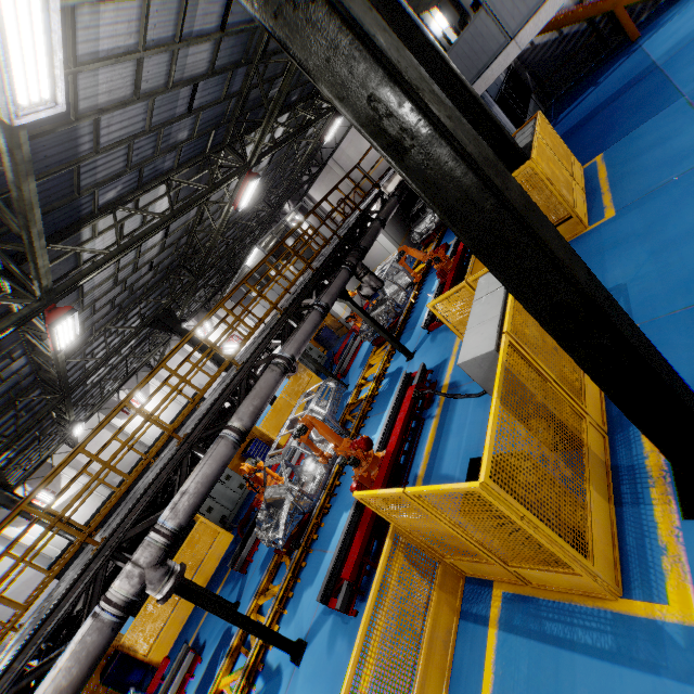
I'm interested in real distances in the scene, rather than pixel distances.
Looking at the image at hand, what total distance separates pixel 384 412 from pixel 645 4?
22.1 meters

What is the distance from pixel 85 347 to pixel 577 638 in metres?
17.6

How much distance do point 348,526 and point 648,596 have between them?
5270mm

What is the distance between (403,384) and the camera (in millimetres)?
10055

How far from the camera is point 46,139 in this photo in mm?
5906

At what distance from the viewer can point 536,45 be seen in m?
18.0

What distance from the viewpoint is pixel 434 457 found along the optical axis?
24.1 feet

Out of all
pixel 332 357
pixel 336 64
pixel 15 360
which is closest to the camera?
pixel 336 64

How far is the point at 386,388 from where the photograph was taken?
37.5 feet

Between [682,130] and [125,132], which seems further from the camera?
[682,130]

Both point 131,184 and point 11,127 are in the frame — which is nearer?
point 11,127

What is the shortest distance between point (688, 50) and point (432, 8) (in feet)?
28.6

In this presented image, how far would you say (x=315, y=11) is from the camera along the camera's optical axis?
2014 millimetres

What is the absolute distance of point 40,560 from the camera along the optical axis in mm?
21500

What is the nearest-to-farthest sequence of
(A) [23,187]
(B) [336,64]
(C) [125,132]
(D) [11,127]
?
(B) [336,64], (D) [11,127], (A) [23,187], (C) [125,132]

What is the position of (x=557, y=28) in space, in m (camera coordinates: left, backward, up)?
(-9.48, -15.60, 14.31)

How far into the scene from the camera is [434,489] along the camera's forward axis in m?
3.46

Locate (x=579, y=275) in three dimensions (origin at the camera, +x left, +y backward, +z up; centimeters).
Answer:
(-173, -257, 53)

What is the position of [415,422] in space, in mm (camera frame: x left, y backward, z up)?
(-1739, -8766, -1904)

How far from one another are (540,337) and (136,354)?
82.5 ft

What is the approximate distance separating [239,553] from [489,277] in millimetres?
11215

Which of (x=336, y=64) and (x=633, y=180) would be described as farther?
(x=633, y=180)

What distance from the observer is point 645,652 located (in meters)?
3.24
